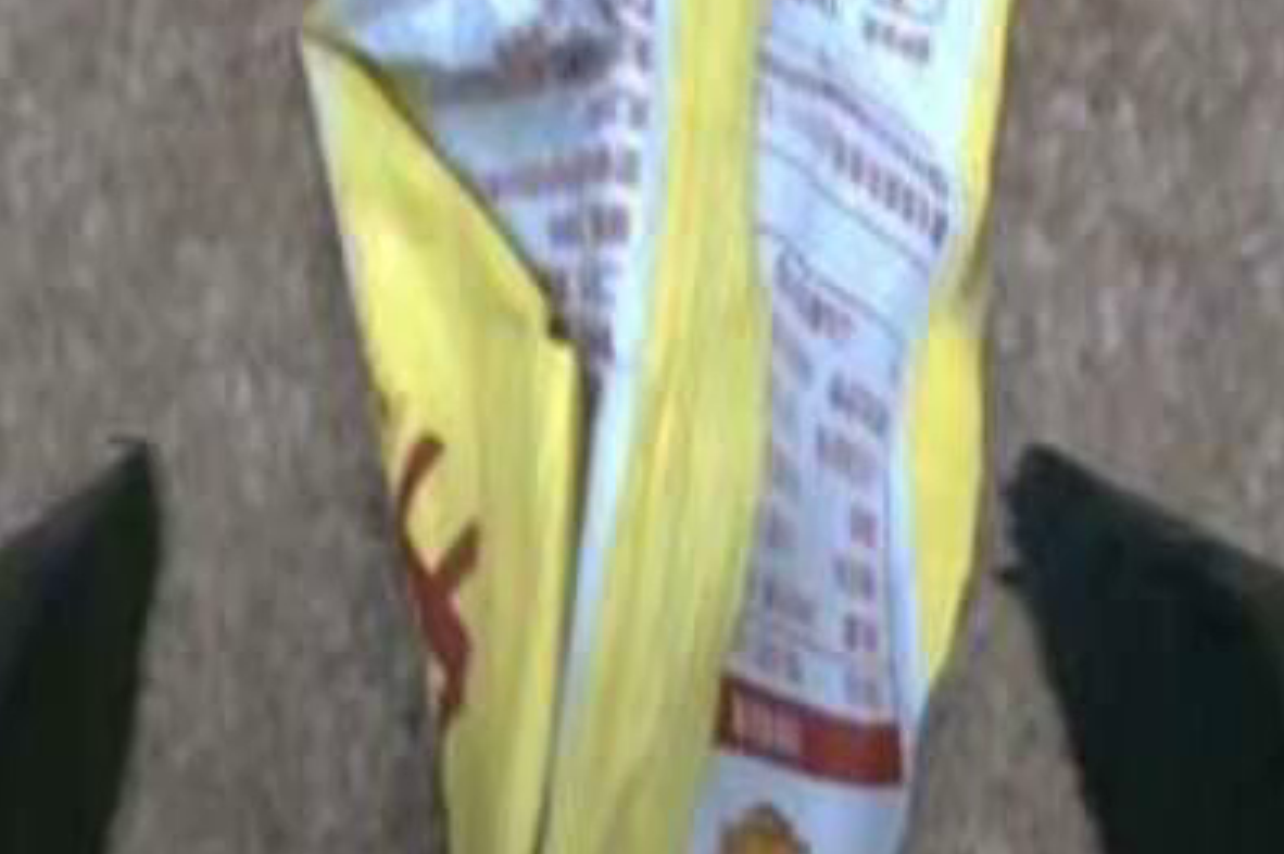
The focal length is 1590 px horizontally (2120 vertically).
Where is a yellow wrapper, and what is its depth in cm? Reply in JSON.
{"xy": [659, 63], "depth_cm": 12.2}
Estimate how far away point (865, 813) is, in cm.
12.9
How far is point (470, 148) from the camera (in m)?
0.130
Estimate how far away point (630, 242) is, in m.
0.121
